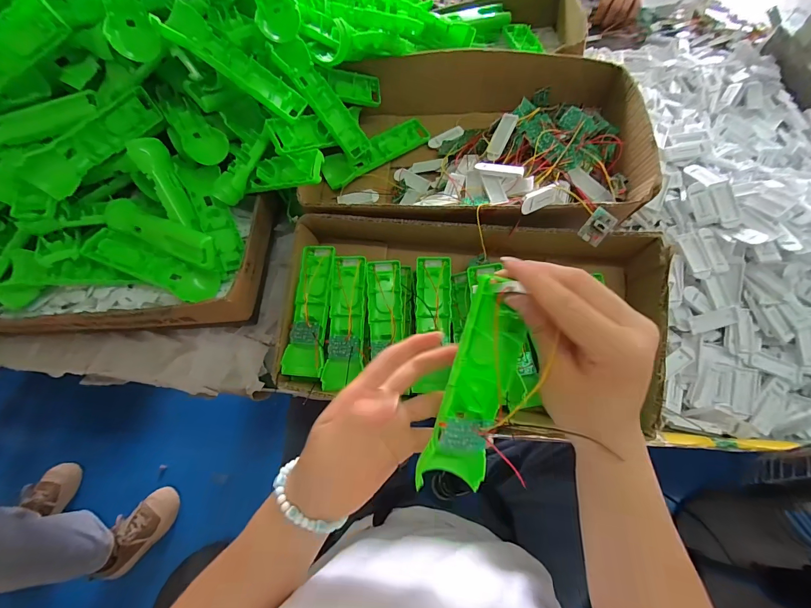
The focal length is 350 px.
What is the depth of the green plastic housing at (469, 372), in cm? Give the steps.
Edges: (490, 274), (419, 489)
True size ≈ 15.6 cm
Size in pixels = √((490 - 419)² + (489 - 274)²) = 226 px
Distance from the camera = focal length · true size / size in pixels = 350 · 15.6 / 226 = 24.2 cm
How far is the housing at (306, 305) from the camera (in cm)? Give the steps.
Edges: (317, 245), (300, 378)
True size ≈ 16.4 cm
Size in pixels = √((317 - 300)² + (378 - 245)²) = 134 px
Distance from the camera = focal length · true size / size in pixels = 350 · 16.4 / 134 = 42.8 cm
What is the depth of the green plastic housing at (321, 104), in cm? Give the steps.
Edges: (279, 43), (364, 157)
True size ≈ 18.7 cm
Size in pixels = √((364 - 279)² + (157 - 43)²) = 142 px
Distance from the camera = focal length · true size / size in pixels = 350 · 18.7 / 142 = 46.1 cm
